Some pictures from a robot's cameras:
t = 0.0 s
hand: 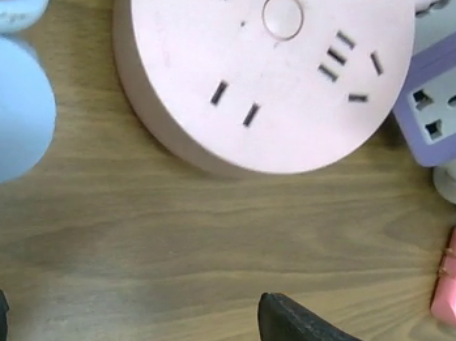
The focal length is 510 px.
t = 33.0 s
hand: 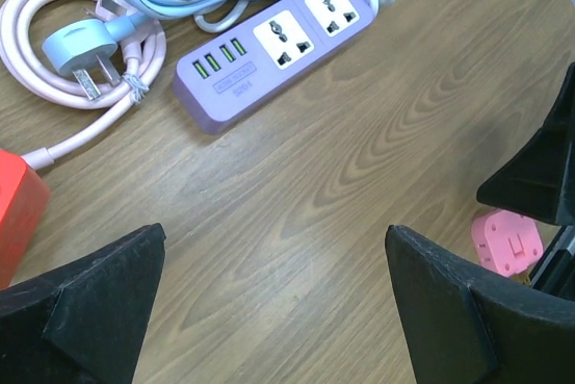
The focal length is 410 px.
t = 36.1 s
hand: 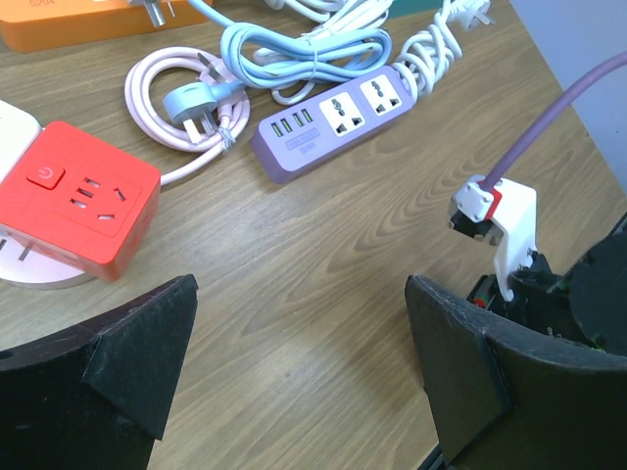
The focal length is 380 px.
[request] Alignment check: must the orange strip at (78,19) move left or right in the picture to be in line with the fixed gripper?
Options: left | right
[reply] right
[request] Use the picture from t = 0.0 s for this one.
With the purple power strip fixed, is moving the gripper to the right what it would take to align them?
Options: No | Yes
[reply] Yes
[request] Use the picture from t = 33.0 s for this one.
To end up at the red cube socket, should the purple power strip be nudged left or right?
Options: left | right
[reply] left
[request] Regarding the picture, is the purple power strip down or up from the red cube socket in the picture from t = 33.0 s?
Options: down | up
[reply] up
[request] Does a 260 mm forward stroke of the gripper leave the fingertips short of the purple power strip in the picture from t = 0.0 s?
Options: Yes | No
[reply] No
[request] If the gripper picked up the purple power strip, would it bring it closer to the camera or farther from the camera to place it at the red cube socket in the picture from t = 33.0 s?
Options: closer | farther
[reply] closer
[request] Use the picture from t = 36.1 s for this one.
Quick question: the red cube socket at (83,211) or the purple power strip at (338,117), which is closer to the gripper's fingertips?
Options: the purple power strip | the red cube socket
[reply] the red cube socket
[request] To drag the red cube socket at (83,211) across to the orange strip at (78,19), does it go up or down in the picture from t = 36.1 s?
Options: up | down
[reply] up
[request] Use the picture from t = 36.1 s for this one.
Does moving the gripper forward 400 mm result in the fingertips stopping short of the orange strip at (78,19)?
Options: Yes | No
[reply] No
